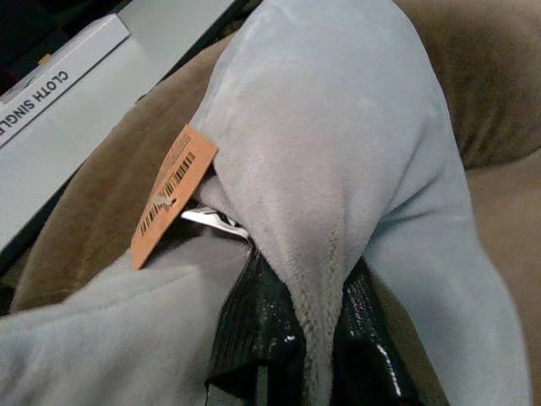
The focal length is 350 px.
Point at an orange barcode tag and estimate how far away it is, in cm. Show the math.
Location: (172, 193)
Opposite edges: (131, 255), (203, 136)
Size in pixels = √((203 - 131)² + (255 - 136)²) = 139 px
Physical size ≈ 5.1 cm
Distance = focal length × physical size / size in pixels = 350 × 5.1 / 139 = 12.8 cm
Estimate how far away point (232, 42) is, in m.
0.15
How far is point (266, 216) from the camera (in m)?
0.07
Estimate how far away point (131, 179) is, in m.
0.40
